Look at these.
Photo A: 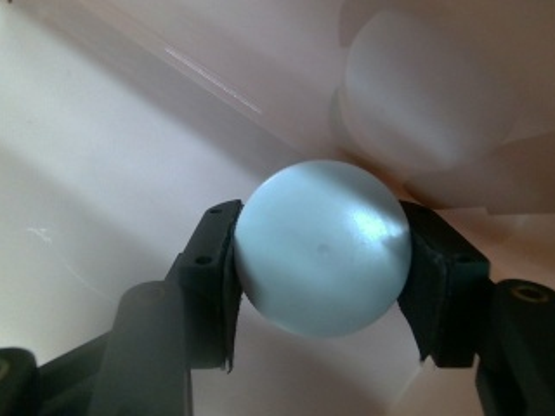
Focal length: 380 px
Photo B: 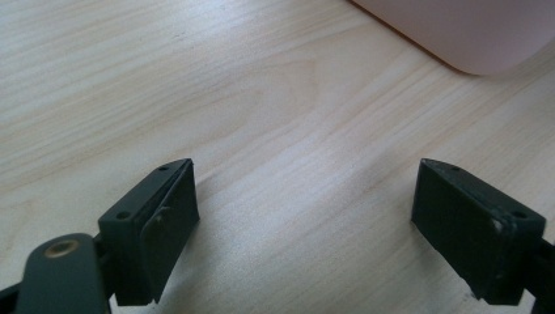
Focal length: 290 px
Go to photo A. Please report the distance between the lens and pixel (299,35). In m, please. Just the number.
0.133
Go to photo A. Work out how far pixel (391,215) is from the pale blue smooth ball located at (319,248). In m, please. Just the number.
0.018
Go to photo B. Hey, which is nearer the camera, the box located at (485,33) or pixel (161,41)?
box located at (485,33)
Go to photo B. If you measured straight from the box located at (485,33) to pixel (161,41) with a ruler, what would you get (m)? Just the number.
0.141
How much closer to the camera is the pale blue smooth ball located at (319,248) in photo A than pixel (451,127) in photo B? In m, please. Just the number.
0.038
